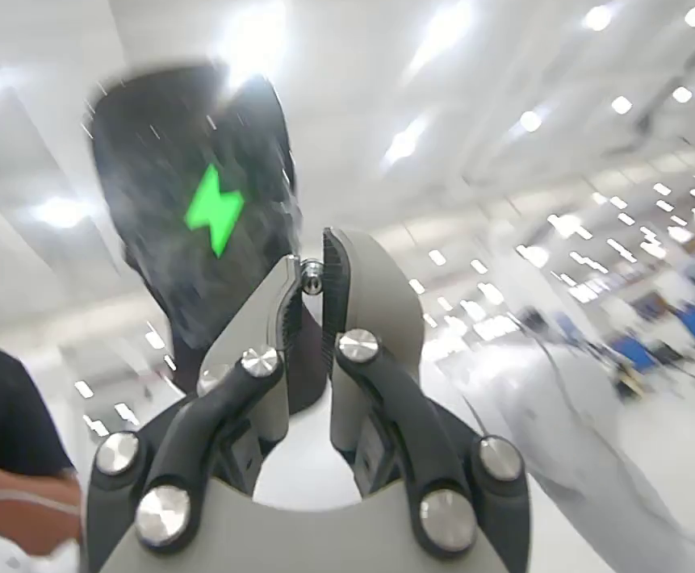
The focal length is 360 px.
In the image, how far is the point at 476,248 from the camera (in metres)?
4.918

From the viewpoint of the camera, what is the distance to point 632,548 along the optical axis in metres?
0.376

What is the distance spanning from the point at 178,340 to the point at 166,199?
4.83 inches

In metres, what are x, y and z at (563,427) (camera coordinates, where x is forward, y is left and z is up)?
(0.346, -0.185, -0.118)

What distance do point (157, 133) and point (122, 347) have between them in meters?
4.641

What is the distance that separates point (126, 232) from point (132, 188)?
1.40 inches

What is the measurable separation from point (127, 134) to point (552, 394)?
0.411m

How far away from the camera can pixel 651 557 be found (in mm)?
375

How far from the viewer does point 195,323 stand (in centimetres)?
29.0

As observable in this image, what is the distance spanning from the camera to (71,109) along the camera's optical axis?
2425 millimetres

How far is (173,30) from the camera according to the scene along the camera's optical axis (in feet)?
7.550

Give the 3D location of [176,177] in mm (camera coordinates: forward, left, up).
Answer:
(257, 132, 84)

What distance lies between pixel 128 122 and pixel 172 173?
0.156ft

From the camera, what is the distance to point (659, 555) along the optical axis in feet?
1.226

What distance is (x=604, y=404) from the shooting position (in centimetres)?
35.7

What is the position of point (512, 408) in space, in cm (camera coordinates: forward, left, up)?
(34.5, -14.4, -10.4)

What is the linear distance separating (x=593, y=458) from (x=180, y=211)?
40.8cm

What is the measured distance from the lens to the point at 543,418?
1.129 feet
